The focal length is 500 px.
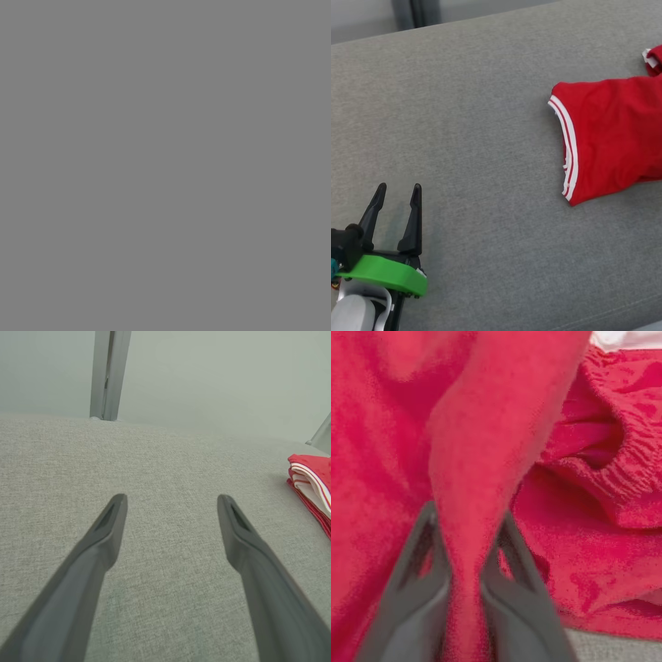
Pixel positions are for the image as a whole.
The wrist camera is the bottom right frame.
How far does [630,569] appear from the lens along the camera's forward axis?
0.194m

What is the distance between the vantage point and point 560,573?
7.27 inches

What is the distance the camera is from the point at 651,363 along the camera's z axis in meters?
0.224

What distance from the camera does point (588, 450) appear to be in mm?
193

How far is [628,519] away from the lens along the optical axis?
0.195 m

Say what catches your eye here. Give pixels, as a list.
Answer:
- garment [466,447]

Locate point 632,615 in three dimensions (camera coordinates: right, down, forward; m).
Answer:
(0.051, 0.045, 0.201)

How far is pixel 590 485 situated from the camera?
184mm

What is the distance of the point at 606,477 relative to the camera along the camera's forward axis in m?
0.180

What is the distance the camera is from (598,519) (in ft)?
0.672
